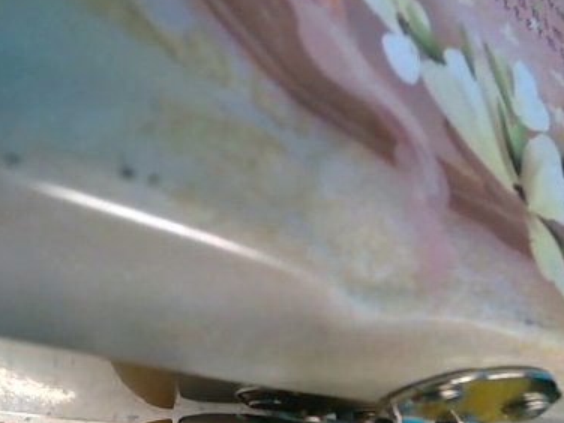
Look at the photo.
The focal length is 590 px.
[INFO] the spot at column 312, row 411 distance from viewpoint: 7.3 centimetres.
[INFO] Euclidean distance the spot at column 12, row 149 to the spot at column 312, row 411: 5.2 centimetres.
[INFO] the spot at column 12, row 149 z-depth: 3.5 centimetres.
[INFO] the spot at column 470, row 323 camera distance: 5.6 centimetres.
